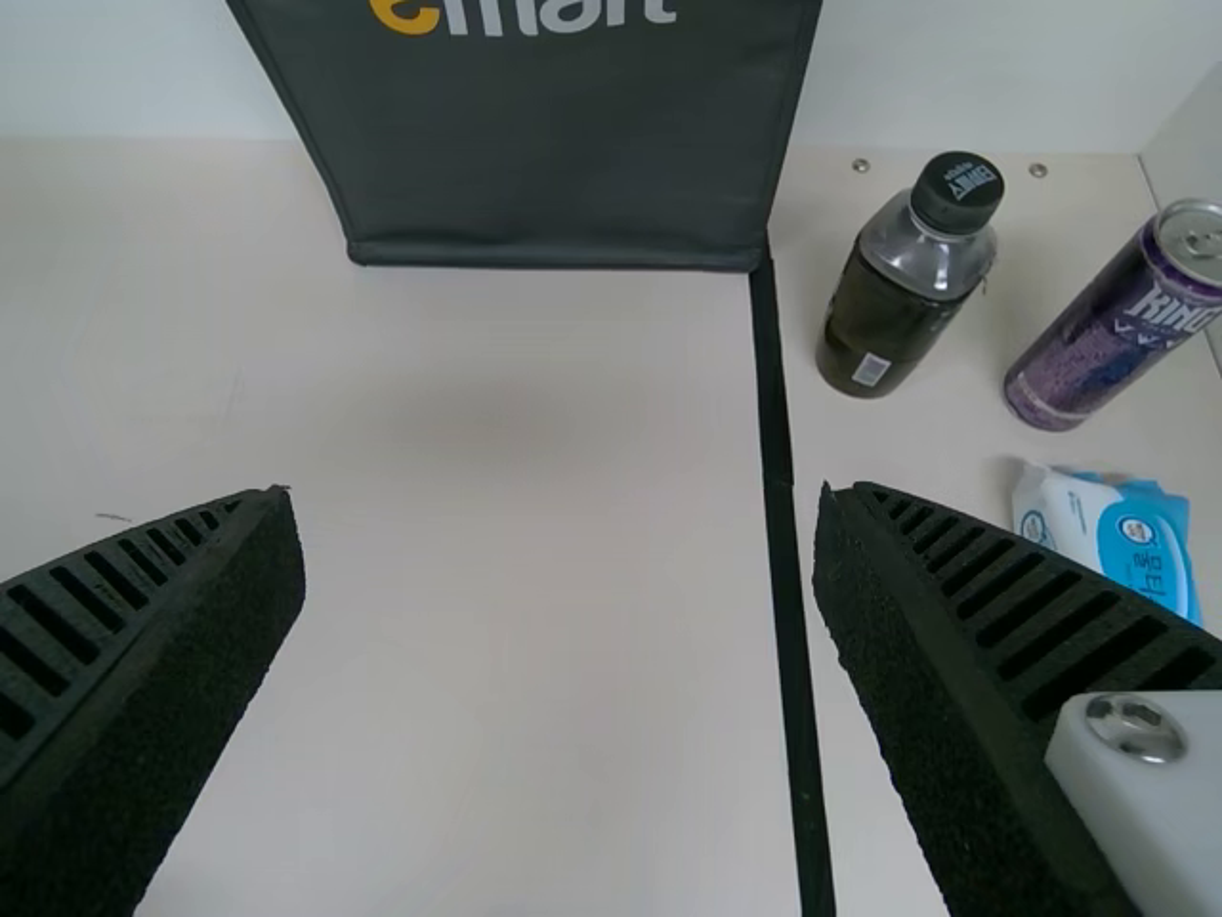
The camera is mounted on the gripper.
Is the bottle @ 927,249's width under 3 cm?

no

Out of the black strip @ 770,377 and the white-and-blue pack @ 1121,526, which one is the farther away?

the black strip

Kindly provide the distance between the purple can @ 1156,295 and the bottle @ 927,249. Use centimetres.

~11.6 cm

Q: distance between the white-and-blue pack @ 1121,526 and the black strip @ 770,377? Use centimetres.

~22.4 cm

